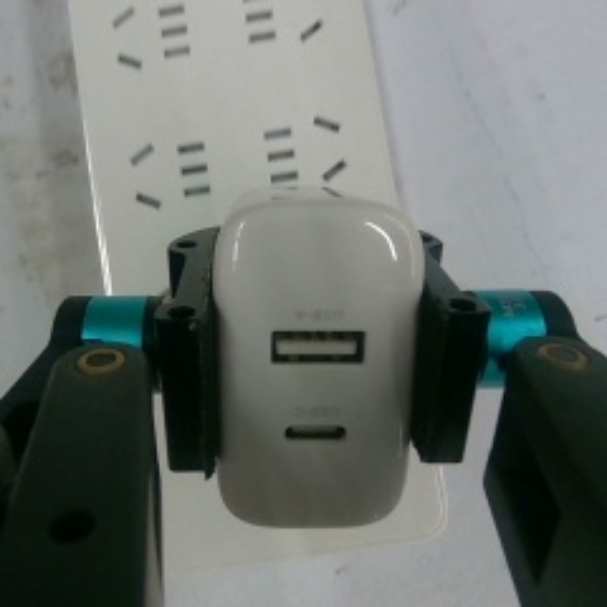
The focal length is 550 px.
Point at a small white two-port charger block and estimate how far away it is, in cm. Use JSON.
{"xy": [317, 249], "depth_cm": 9.1}
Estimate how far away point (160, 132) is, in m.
0.15
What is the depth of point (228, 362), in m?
0.10
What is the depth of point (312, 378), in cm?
9.4
